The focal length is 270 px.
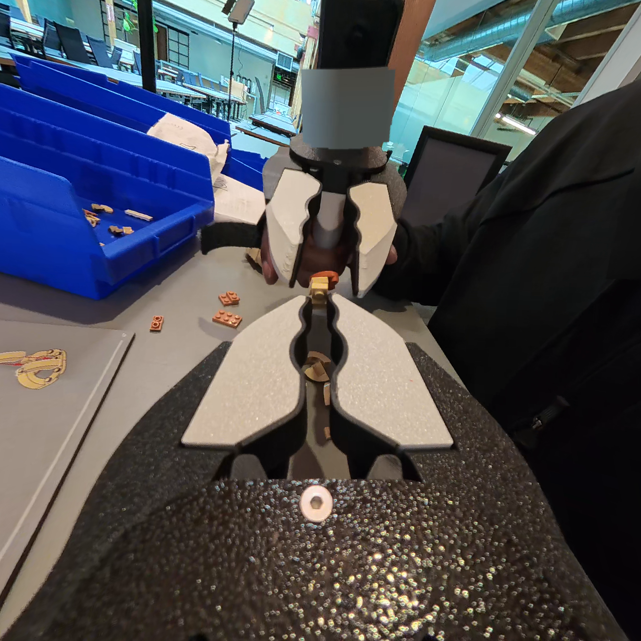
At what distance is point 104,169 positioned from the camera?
345 mm

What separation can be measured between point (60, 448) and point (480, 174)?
0.953 meters

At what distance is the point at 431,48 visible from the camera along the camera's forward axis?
4.228 m

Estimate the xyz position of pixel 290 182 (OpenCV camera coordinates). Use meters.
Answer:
(-0.019, -0.089, 0.173)

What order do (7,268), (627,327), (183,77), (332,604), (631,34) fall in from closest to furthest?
(332,604), (627,327), (7,268), (631,34), (183,77)

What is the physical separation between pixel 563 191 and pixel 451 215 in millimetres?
134

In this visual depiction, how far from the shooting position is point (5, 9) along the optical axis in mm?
3525

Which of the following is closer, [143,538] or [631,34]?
[143,538]

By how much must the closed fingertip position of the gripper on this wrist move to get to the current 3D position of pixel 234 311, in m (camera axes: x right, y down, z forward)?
(-0.088, 0.002, 0.134)

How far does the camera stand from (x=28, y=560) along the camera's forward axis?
0.112 meters

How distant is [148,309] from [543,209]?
380mm

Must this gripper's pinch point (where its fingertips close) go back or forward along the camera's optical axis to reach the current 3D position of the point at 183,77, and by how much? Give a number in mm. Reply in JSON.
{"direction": "forward", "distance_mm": 4695}

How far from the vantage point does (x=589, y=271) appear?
8.17 inches

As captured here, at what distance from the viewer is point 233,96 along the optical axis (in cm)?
473.3

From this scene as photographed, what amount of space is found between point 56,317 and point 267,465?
0.778 ft

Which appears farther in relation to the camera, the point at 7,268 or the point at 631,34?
the point at 631,34

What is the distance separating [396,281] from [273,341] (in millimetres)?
289

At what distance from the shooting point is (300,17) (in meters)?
4.681

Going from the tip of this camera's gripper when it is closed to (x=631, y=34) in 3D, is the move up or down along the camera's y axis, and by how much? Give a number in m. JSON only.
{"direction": "up", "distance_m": 1.549}

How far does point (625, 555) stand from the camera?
162 millimetres

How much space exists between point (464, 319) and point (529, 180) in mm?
153

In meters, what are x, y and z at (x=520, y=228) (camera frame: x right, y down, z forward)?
(0.205, -0.095, 0.276)

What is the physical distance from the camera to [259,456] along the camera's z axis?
67 millimetres

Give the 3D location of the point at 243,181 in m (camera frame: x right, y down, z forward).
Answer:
(-0.208, -0.378, 0.729)

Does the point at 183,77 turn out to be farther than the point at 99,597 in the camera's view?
Yes

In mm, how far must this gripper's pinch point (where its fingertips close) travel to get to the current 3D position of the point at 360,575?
113

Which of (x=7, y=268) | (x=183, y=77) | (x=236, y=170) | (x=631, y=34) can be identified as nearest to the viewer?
(x=7, y=268)
